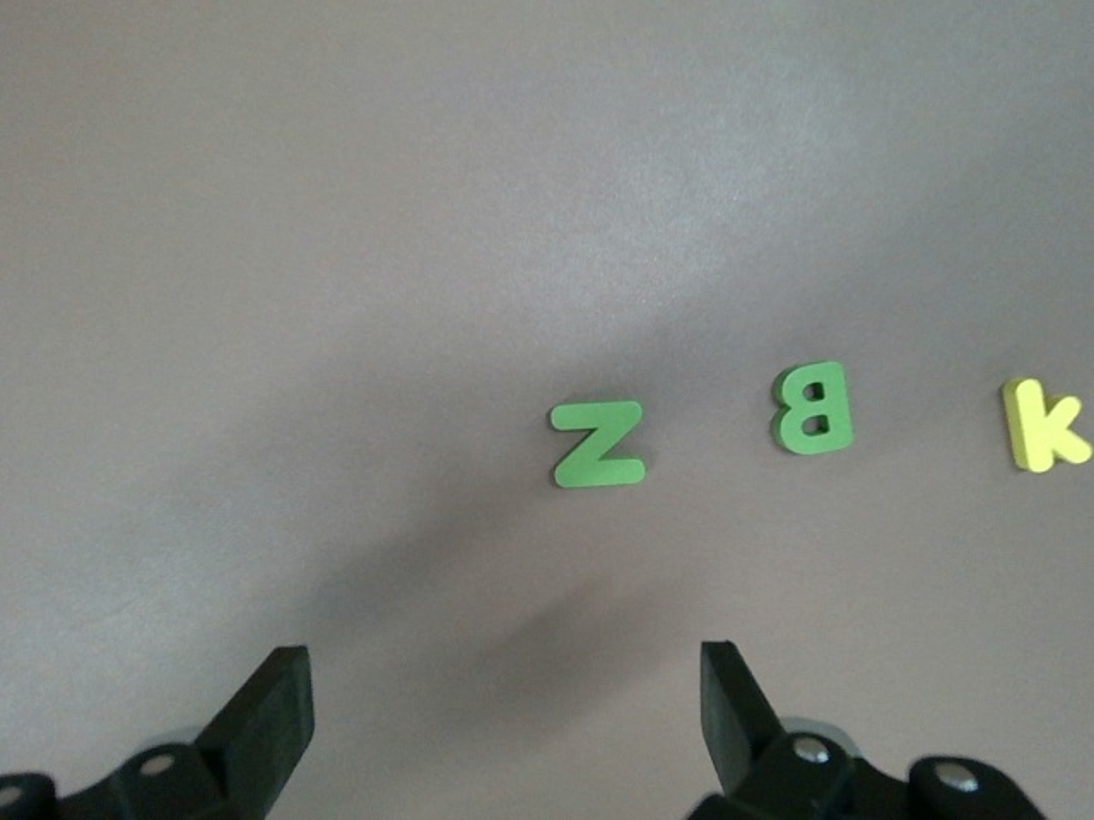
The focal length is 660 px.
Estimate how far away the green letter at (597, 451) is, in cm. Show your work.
Physical size ≈ 2.9 cm
Opposite edges: (595, 404), (600, 486)
Size in pixels = √((600 - 595)² + (486 - 404)²) = 82 px
Distance = focal length × physical size / size in pixels = 660 × 2.9 / 82 = 23.3 cm
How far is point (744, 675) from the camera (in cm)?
12.9
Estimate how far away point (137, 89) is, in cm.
22.3
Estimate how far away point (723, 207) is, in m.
0.228
